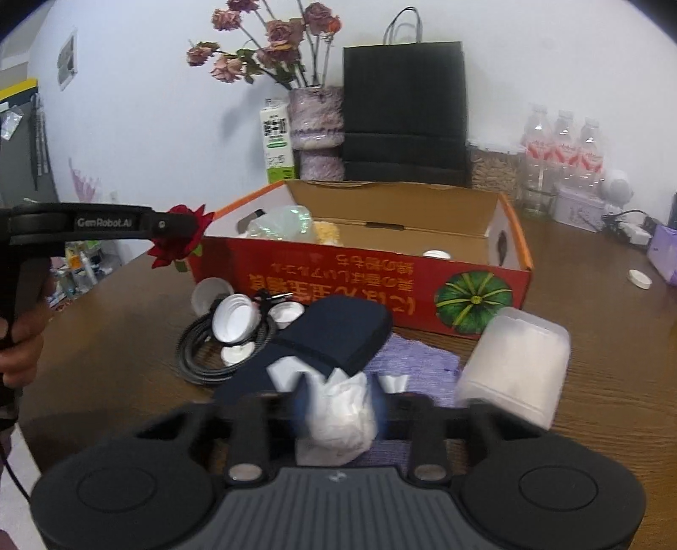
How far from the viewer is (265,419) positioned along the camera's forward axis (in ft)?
0.26

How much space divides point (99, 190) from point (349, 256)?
5.950 feet

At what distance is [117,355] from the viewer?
254 mm

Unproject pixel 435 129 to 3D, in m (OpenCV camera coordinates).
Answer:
(0.181, -0.332, 0.509)

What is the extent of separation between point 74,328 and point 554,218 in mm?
794

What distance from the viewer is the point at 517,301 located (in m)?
0.20

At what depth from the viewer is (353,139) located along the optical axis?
59.1cm

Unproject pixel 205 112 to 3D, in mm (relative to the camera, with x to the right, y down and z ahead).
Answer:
(-433, -622, 810)

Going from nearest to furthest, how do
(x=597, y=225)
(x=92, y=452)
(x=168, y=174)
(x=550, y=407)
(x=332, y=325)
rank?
1. (x=92, y=452)
2. (x=550, y=407)
3. (x=332, y=325)
4. (x=597, y=225)
5. (x=168, y=174)

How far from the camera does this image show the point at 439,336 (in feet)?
0.81

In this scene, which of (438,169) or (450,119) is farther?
(438,169)

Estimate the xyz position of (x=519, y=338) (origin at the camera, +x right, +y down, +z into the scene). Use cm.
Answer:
(11.7, 2.2, 18.0)

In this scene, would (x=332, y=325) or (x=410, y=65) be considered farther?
(x=410, y=65)

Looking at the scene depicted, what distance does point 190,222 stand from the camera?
0.624 ft

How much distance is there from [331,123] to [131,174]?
3.539ft

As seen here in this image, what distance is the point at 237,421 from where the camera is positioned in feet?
0.25

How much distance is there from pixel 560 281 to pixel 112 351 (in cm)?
50.4

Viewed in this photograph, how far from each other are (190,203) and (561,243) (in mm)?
1161

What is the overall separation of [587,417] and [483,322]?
0.372ft

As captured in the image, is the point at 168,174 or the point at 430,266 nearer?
the point at 430,266

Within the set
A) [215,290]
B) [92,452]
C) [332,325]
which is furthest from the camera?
[215,290]

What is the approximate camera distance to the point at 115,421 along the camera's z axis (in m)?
0.19

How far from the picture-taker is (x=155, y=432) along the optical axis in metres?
0.07
